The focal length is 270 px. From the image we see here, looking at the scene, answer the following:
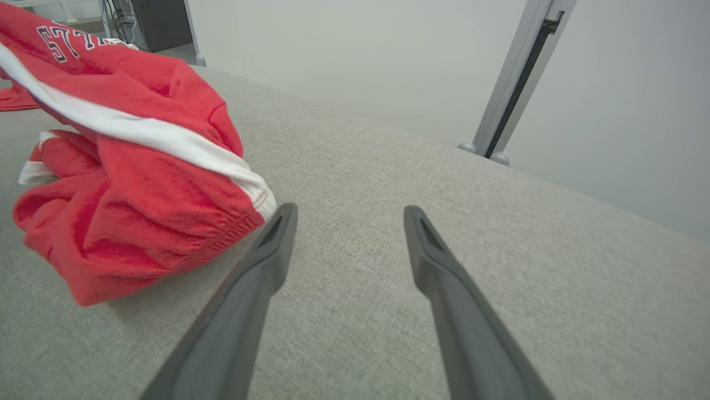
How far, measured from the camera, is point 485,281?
16.9cm

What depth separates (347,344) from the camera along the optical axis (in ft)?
0.44

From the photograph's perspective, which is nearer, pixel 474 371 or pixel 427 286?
pixel 474 371

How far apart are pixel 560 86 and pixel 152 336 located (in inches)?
24.26

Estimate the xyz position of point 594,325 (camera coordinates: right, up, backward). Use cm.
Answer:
(14.1, -7.5, -15.3)

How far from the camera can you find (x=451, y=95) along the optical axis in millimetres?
555

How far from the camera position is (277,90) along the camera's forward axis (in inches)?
16.83

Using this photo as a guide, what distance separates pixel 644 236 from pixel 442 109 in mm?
420

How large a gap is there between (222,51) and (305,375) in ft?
3.38

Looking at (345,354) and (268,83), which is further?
(268,83)

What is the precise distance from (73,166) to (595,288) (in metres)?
0.35

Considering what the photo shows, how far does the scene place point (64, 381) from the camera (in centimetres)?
11.5

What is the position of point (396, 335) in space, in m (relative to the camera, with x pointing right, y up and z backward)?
(0.022, -0.072, -0.140)

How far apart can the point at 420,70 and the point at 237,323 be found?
0.60 metres

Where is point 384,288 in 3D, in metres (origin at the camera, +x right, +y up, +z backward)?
(0.018, -0.054, -0.160)

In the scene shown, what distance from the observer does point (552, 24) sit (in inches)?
16.70

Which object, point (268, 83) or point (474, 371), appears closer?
point (474, 371)

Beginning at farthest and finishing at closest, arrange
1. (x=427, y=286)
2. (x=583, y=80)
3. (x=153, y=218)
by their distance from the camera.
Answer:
(x=583, y=80), (x=153, y=218), (x=427, y=286)

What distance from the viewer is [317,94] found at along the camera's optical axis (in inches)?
29.17

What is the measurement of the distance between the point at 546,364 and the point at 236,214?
0.17 m

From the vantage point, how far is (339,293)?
0.15 metres

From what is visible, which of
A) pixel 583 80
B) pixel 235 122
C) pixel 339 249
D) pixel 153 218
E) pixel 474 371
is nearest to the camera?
pixel 474 371

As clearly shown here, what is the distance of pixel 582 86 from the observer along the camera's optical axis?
17.26 inches
